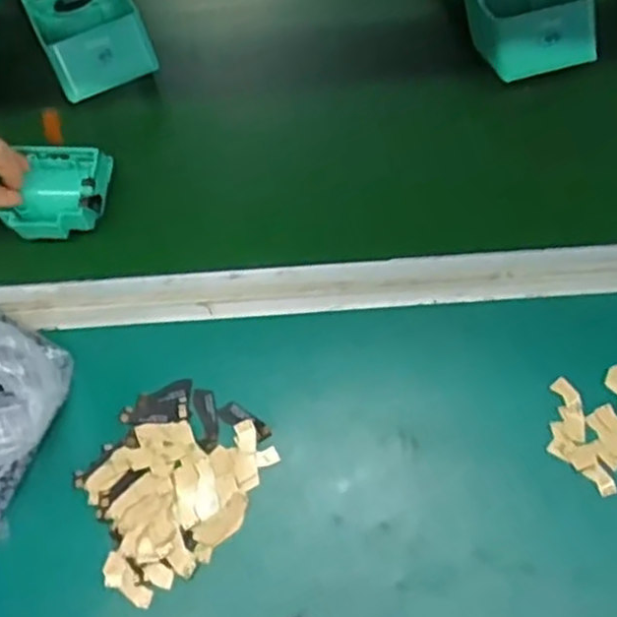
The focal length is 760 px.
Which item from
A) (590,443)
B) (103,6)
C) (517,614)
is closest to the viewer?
(517,614)

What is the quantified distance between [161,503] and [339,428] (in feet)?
0.384

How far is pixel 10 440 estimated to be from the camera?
44.9 centimetres

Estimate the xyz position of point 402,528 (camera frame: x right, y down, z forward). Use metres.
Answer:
(0.054, 0.127, 0.444)

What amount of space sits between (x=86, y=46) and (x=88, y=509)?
0.348 metres

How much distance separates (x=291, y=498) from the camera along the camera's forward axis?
46.2cm

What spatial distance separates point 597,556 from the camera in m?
0.442

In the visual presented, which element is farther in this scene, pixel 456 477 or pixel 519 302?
pixel 519 302

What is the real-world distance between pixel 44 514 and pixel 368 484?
0.198 metres

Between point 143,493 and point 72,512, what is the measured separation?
1.81 inches

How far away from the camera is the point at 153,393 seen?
0.497 m

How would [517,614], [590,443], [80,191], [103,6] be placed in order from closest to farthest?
[517,614] → [590,443] → [80,191] → [103,6]

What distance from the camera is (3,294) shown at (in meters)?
0.533

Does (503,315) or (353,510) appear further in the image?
(503,315)

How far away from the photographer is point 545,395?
19.33 inches

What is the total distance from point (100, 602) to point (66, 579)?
26mm

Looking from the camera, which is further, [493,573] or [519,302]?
[519,302]

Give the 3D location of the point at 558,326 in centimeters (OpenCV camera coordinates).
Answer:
(16.3, 1.1, 50.4)

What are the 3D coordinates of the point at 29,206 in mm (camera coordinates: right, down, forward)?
(-199, -73, 534)

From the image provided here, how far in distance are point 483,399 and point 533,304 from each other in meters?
0.074

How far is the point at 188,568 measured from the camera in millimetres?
447

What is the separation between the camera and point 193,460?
0.472m

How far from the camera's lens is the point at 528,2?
60.2 centimetres
